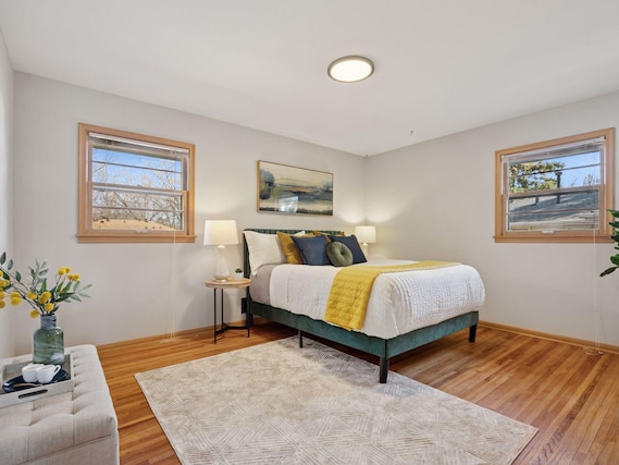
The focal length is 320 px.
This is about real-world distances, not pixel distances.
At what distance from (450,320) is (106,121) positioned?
386cm

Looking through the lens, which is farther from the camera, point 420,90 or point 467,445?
point 420,90

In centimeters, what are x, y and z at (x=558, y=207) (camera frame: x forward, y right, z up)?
(344, 276, 28)

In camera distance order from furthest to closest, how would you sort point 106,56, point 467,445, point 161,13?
1. point 106,56
2. point 161,13
3. point 467,445

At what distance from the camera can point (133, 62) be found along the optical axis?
8.65 ft

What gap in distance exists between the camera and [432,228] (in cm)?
452

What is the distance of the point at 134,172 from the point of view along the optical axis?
3344 millimetres

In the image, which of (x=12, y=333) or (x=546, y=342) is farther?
(x=546, y=342)

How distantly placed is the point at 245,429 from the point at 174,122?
3.16m

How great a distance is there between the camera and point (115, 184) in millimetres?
3243

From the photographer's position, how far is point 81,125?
3030mm

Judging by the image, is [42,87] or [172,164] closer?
[42,87]

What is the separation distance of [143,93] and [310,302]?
104 inches

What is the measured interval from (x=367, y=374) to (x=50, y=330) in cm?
209

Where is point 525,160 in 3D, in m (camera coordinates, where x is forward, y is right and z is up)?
(3.69, 2.57, 0.85)

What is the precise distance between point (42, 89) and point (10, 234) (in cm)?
133

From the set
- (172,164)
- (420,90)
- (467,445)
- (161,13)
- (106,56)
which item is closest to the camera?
(467,445)

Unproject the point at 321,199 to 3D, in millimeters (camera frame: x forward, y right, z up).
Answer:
(4923, 191, 508)

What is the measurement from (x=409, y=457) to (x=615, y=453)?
3.53 ft

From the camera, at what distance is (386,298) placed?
91.1 inches

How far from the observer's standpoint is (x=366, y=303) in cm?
241

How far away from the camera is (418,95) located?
10.3ft

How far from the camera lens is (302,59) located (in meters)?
2.54
